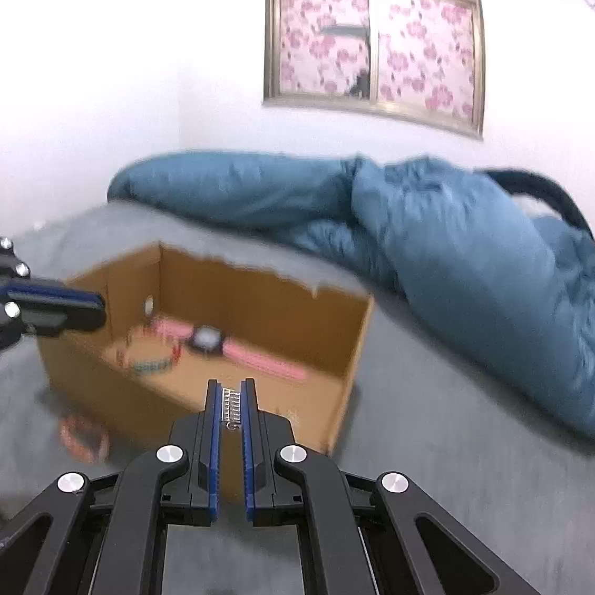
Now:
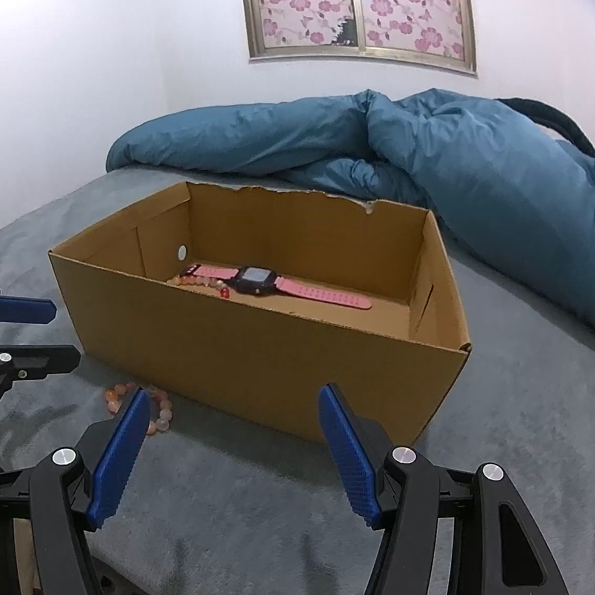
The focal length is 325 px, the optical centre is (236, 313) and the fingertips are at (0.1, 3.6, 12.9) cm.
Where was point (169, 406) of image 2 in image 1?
[108, 444]
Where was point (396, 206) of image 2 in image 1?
[340, 294]
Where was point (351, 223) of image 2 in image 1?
[298, 304]
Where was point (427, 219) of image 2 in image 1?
[368, 308]
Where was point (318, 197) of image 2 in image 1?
[270, 278]
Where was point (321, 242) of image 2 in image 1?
[270, 315]
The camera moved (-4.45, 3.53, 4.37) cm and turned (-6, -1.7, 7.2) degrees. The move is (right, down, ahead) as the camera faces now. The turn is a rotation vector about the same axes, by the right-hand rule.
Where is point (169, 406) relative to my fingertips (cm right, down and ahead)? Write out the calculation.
Same point in image 1: (108, 444)
Lens distortion: too large to triangulate
Depth ≈ 23.8 cm
Right of the camera ≈ -5.1 cm
Down from the camera ≈ 7.1 cm
Offset = (right, down, depth) - fingertips = (-5.1, 7.1, 23.8) - (0.1, 3.6, 12.9) = (-5.2, 3.5, 10.9) cm
Between the fingers? no
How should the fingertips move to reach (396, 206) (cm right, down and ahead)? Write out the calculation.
Same point in image 1: (340, 294)
Lens distortion: too large to triangulate
Depth ≈ 28.5 cm
Right of the camera ≈ 16.1 cm
Down from the camera ≈ -10.7 cm
Offset = (right, down, depth) - fingertips = (16.1, -10.7, 28.5) - (0.1, 3.6, 12.9) = (16.0, -14.3, 15.6) cm
Between the fingers? no
